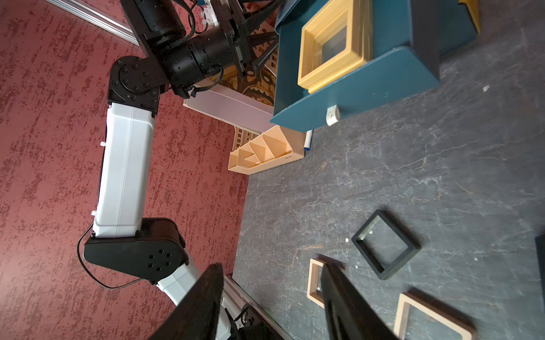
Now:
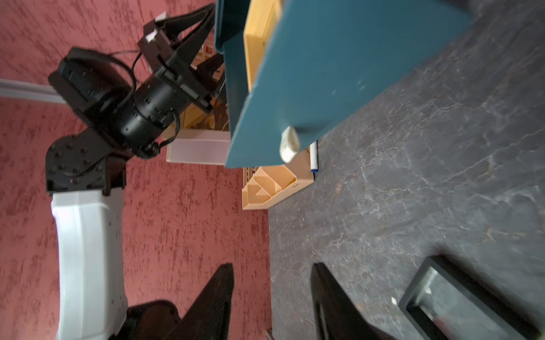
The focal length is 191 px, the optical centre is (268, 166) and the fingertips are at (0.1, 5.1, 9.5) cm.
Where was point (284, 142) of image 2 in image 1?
[330, 113]
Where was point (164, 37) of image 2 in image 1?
[238, 4]
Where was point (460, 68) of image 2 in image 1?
[425, 104]
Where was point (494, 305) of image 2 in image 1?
[403, 236]
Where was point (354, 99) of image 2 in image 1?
[379, 100]
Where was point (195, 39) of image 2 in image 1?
[261, 16]
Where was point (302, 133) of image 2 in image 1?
[341, 111]
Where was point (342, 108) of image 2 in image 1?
[372, 103]
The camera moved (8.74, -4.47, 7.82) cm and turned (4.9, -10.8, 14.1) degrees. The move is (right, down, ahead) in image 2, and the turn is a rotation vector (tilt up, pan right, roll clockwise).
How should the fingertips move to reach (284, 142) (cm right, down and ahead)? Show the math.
Match in image 1: (330, 113)
Lens distortion: small
Corrected for the turn = (330, 113) rotated by (-4.9, 10.8, -14.1) degrees = (356, 108)
Parallax in x = 356 - 284 = 72 px
Pixels from centre = 356 - 268 = 88 px
Depth = (focal length * move right - pixels from centre * move ahead) / parallax = (191 * 8.74 - 88 * 7.82) / 72 = (1669.34 - 688.16) / 72 = 981.18 / 72 = 13.6 cm
Right of the camera = (x - centre x) * depth / focal length = (284 - 268) * 13.6 / 191 = 1.1 cm
Down from the camera = (y - centre y) * depth / focal length = (142 - 166) * 13.6 / 191 = -1.7 cm
From the fingertips = (right, down, depth) - fingertips = (1.1, -1.7, 13.6) - (0.1, 5.1, 9.5) = (1.0, -6.8, 4.1) cm
Between the fingers? no
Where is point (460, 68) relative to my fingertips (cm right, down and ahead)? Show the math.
Match in image 1: (425, 104)
Lens distortion: small
Corrected for the turn = (425, 104) rotated by (-4.9, 10.8, -14.1) degrees = (466, 65)
Parallax in x = 466 - 460 = 6 px, too small to triangulate
Estimated depth ≈ 18.4 cm
Right of the camera ≈ 18.6 cm
Down from the camera ≈ -8.9 cm
From the fingertips = (right, down, depth) - fingertips = (18.6, -8.9, 18.4) - (0.1, 5.1, 9.5) = (18.5, -14.0, 8.9) cm
Between the fingers? no
